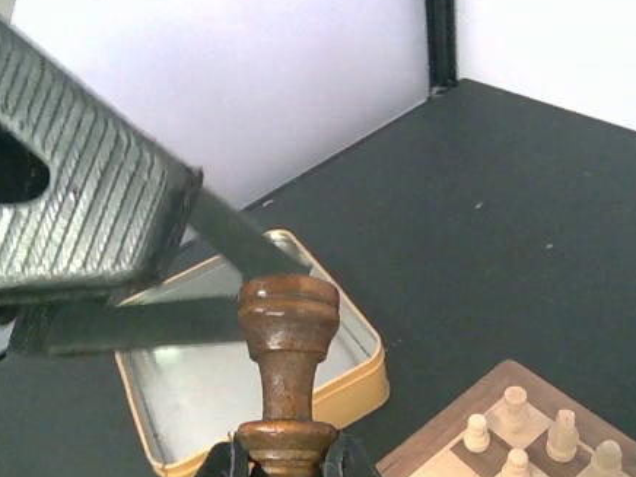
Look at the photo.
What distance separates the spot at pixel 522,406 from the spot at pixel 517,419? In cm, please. 1.6 cm
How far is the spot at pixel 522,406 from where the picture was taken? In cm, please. 35.8 cm
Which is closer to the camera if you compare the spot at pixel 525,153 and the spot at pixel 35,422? the spot at pixel 35,422
